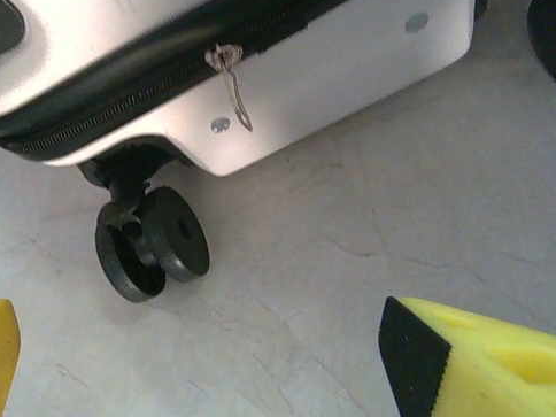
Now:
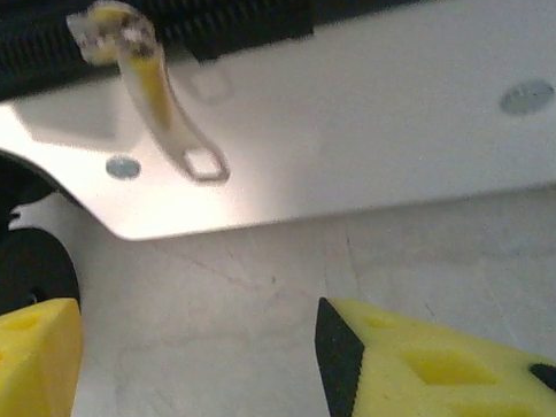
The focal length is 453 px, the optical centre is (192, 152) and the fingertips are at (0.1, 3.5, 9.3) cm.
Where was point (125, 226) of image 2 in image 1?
[220, 167]
